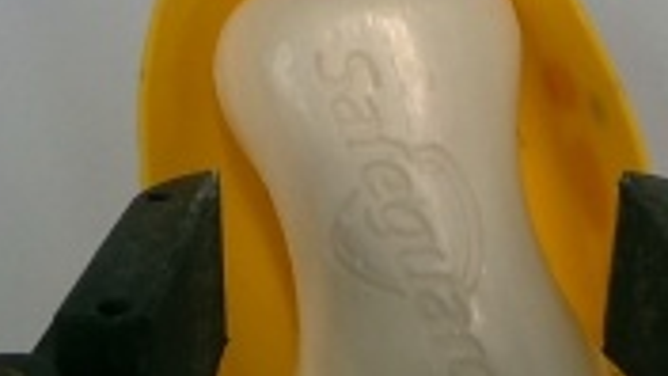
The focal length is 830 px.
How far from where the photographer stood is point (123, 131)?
17.8 centimetres

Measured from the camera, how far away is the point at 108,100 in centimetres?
17.9

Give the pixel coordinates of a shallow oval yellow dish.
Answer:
(195, 13)

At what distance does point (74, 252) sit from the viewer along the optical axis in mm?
174

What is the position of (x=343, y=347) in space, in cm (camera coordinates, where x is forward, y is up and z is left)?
(10.4, -2.0, -0.1)

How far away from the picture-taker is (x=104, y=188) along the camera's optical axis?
0.176m

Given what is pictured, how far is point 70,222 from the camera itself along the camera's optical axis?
0.575ft

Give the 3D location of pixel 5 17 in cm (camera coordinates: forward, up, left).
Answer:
(18.2, 3.8, 7.2)

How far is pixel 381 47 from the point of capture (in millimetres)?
99

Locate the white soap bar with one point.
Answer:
(408,241)

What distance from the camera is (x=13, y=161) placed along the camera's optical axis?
17.7 cm

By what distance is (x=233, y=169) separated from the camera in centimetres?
12.0
